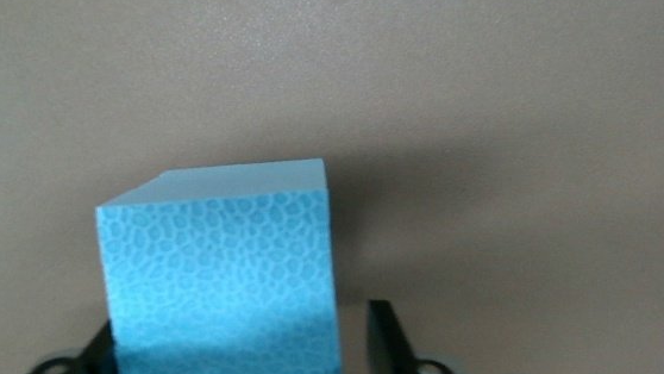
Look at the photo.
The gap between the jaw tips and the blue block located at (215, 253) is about 62 millimetres.
